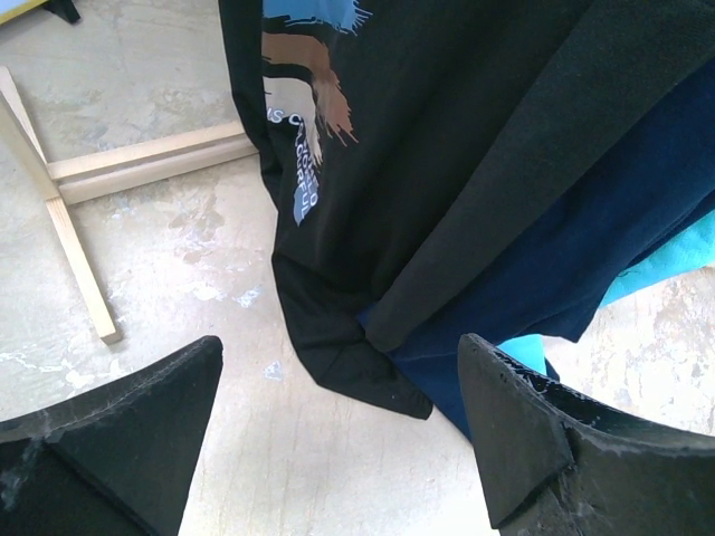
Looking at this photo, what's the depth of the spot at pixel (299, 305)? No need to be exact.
39 centimeters.
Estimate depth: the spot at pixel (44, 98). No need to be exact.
41 centimeters.
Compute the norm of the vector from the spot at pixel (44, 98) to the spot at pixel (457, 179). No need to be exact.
42 centimeters.
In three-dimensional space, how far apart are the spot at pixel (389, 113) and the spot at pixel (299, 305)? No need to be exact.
22 centimeters.
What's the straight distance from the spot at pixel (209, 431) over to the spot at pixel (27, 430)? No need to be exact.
30 centimeters.
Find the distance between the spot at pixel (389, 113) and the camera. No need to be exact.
21 centimeters.
